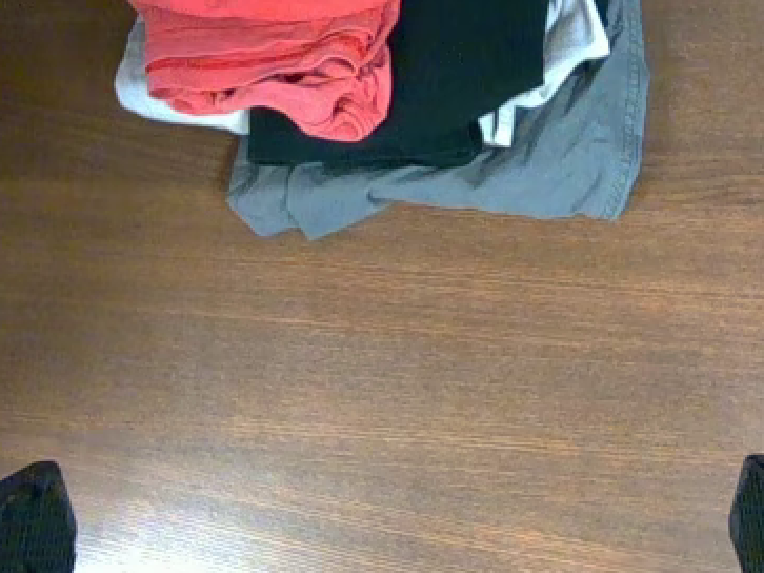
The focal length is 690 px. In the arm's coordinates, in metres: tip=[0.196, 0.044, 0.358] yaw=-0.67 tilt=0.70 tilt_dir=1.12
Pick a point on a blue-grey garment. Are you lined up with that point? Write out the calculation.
Blue-grey garment: pixel (567, 169)
Going straight down, the gripper lands at: (508, 431)
Offset right in the picture: about 0.042 m
Offset up in the picture: about 0.162 m
Picture right, in the arm's axes = (cos(yaw), sin(yaw)) = (cos(-0.67), sin(-0.67)) = (0.784, -0.621)
Picture up, in the arm's axes = (-sin(yaw), cos(yaw)) = (0.621, 0.784)
Move = offset right * picture right + offset up * picture up = 0.042 * (0.784, -0.621) + 0.162 * (0.621, 0.784) = (0.134, 0.101) m
Target = tip + move = (0.196, 0.044) + (0.134, 0.101) = (0.330, 0.145) m
Distance to move = sqrt(0.134^2 + 0.101^2) = 0.168 m
Lined up (within 0.02 m)? 0.168 >= 0.02, so no
